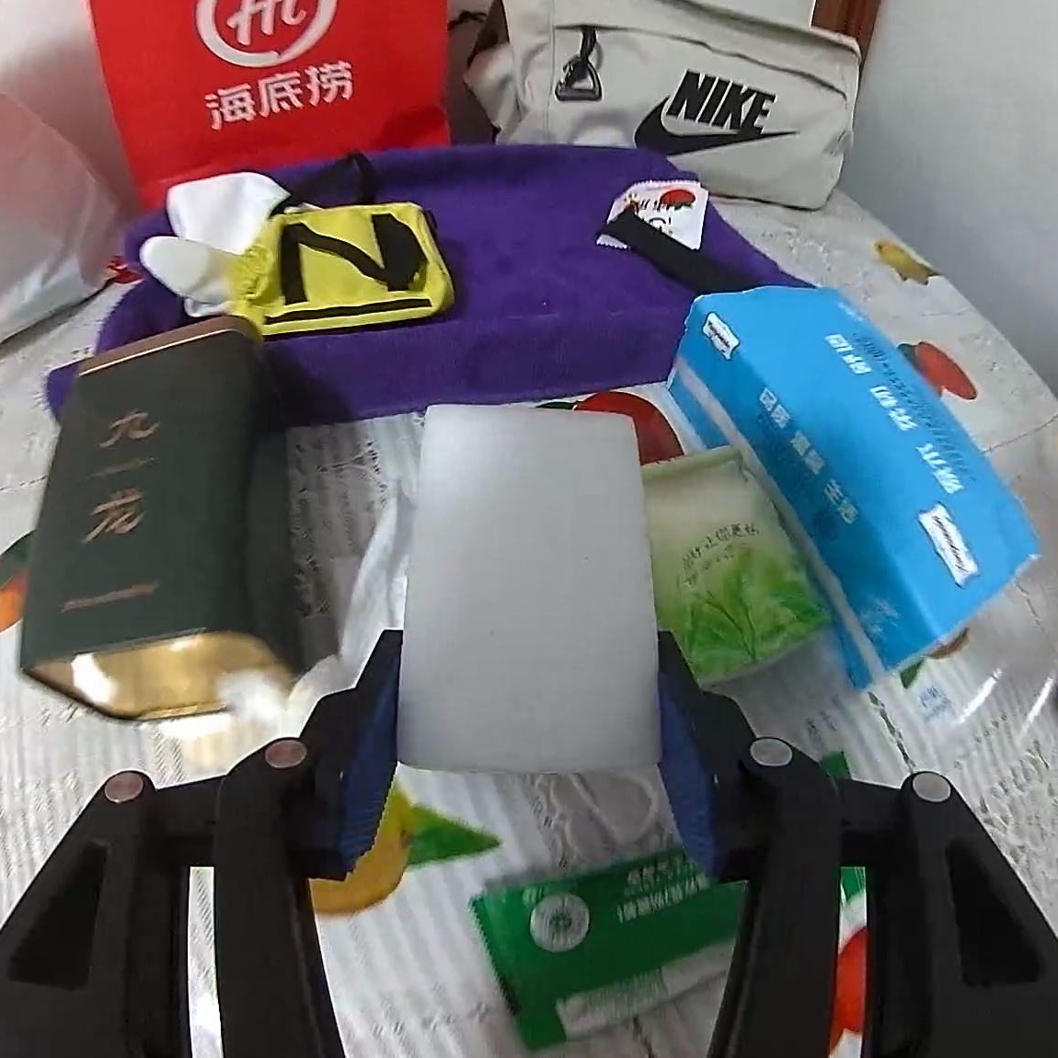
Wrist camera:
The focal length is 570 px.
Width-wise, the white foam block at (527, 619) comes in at 49 millimetres.
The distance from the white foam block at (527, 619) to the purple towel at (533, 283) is 224 millimetres.
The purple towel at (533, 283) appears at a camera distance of 283 millimetres.
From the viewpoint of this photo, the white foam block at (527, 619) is 107 millimetres away.
